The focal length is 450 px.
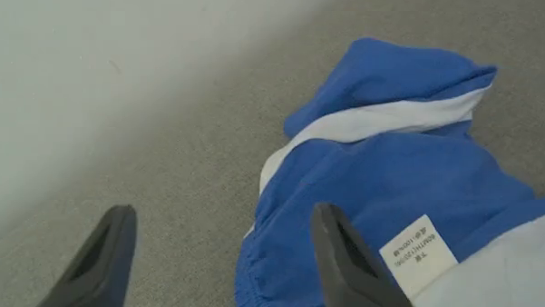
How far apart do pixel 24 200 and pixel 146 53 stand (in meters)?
0.207

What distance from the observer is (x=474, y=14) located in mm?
400

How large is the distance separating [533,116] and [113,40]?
33.9 cm

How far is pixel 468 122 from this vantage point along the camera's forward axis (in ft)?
0.977

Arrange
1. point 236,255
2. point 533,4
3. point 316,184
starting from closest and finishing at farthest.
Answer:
point 316,184 < point 236,255 < point 533,4

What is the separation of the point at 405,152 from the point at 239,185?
12.1 cm

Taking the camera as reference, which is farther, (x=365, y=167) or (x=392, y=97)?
(x=392, y=97)

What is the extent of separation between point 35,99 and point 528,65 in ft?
1.339

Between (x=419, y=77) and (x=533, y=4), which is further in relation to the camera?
(x=533, y=4)

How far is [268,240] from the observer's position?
0.802 feet

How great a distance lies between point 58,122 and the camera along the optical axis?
41.5 centimetres

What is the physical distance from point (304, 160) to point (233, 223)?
72mm

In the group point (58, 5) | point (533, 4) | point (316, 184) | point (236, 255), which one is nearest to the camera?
point (316, 184)

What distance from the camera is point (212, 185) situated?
1.074ft

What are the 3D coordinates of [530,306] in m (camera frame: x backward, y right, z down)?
(-0.183, 0.102, 0.061)

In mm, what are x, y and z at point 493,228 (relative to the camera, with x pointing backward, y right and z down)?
(-217, 104, 35)

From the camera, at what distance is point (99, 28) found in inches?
14.78

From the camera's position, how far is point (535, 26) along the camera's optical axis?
1.241 feet

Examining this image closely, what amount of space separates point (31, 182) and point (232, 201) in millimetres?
257

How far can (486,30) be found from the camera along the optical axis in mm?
384

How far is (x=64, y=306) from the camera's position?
72 millimetres

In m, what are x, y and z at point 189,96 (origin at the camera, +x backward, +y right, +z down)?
(-0.491, -0.093, -0.063)

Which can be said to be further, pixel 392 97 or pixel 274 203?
pixel 392 97
